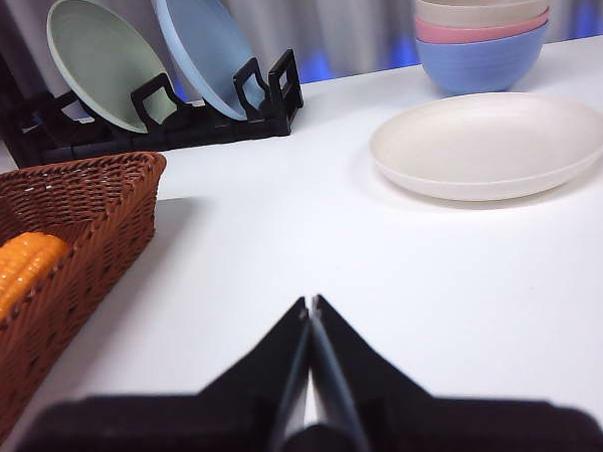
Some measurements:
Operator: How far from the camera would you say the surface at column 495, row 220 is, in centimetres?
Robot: 34.2 centimetres
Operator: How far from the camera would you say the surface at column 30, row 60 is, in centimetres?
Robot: 83.4 centimetres
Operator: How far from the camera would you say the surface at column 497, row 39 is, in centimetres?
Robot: 47.6 centimetres
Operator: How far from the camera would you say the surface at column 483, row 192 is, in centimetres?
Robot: 33.8 centimetres
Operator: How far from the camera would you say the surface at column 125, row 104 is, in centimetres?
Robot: 62.8 centimetres
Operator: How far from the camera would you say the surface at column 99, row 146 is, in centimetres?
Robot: 63.6 centimetres
